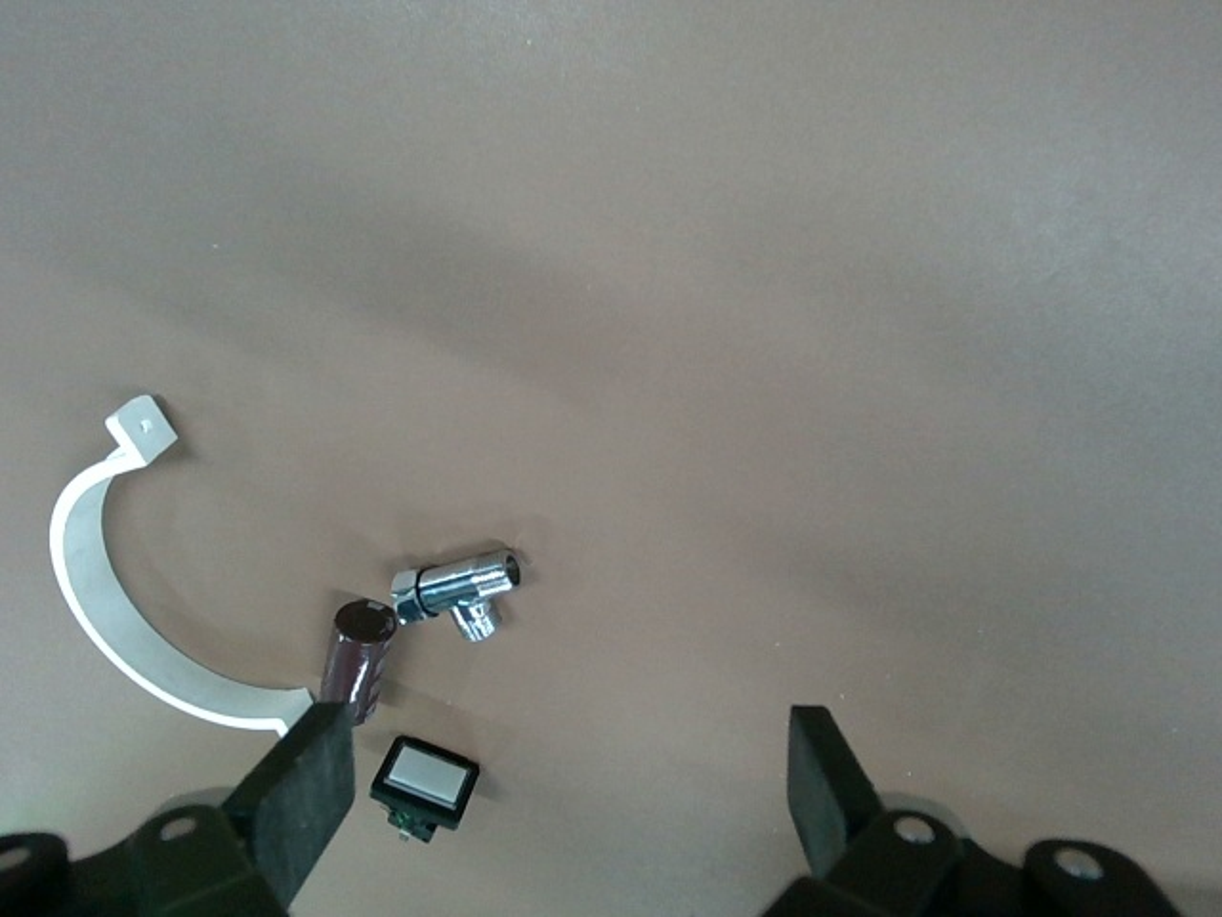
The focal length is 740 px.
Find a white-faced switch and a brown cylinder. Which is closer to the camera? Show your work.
White-faced switch: pixel (424, 784), depth: about 39.0 cm
Brown cylinder: pixel (359, 650), depth: about 35.2 cm
Comparison: 35.2 < 39.0
Closer: brown cylinder
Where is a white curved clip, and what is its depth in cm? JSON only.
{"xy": [115, 612], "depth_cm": 39.0}
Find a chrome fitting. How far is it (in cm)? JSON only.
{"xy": [459, 587], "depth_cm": 33.5}
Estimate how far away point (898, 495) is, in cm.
30.4
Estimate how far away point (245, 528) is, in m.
0.364
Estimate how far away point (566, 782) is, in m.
0.404
